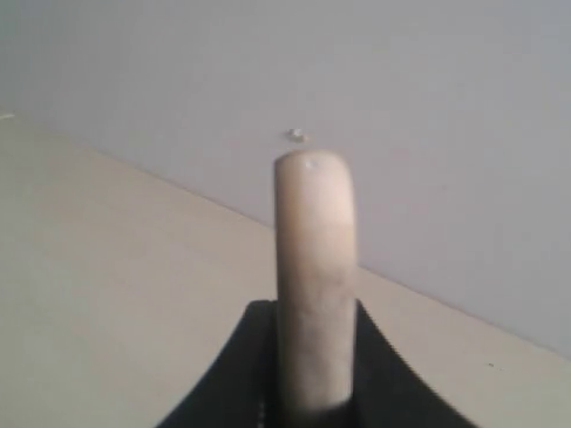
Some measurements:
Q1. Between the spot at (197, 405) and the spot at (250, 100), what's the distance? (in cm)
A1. approx. 61.0 cm

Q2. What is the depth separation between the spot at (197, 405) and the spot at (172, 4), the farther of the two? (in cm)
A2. approx. 60.3 cm

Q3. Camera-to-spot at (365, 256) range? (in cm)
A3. approx. 65.6 cm

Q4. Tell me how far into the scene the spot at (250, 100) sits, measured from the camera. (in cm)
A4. approx. 66.9 cm

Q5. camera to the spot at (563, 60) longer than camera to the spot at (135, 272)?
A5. no

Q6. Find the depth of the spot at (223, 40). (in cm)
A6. approx. 66.1 cm

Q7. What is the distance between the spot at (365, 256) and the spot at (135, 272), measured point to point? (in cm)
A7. approx. 25.0 cm

